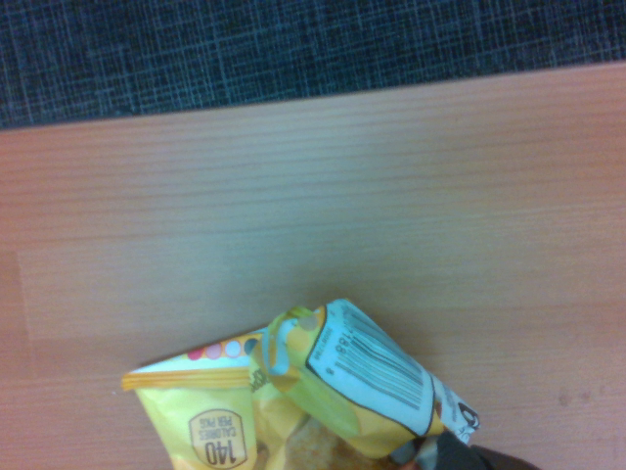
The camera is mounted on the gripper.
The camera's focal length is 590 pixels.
Q1. camera to the surface at (106, 333) distance pls
A1. About 20.7 centimeters

Q2. What distance separates the surface at (603, 365) from the camera?
A2. About 19.0 centimeters

Q3. If I'm looking through this camera, how far away is the surface at (153, 228)?
A3. About 20.3 centimeters

Q4. What's the camera depth reading for the surface at (309, 239)?
A4. About 19.8 centimeters

Q5. Which is the more faraway one, the surface at (97, 89) or the surface at (503, 427)?
A5. The surface at (97, 89)

Q6. What is the depth value of the surface at (306, 71)?
A6. About 67.3 centimeters

Q7. Next, the distance between the surface at (97, 89) and the surface at (309, 239).
A7. About 58.7 centimeters

